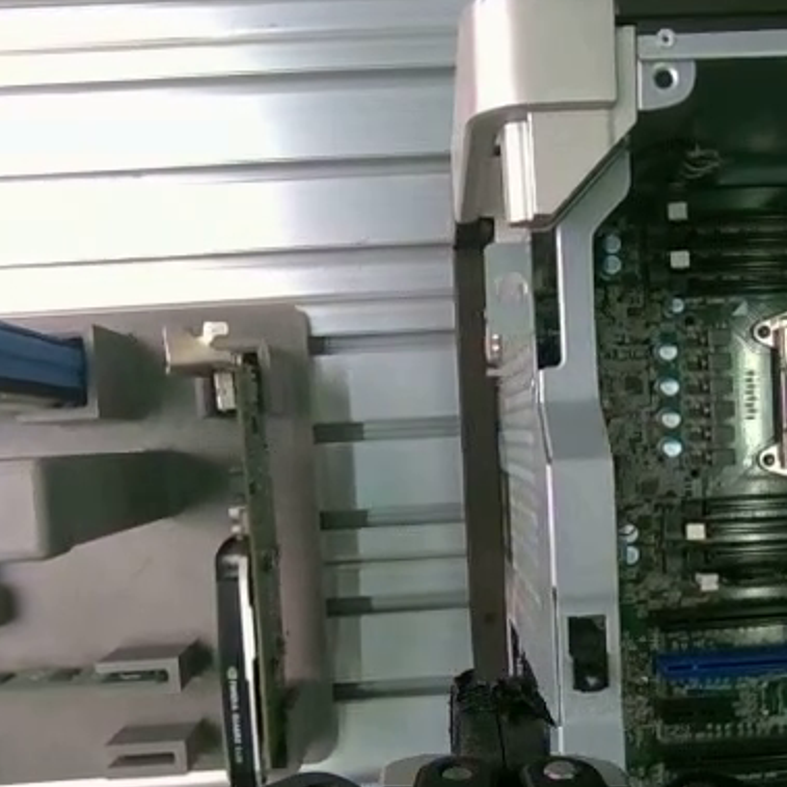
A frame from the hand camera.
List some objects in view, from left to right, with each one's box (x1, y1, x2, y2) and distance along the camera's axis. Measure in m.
- gray plastic block: [19, 324, 164, 424], 0.348 m
- gray plastic block: [93, 642, 208, 691], 0.342 m
- gray plastic block: [106, 721, 208, 777], 0.345 m

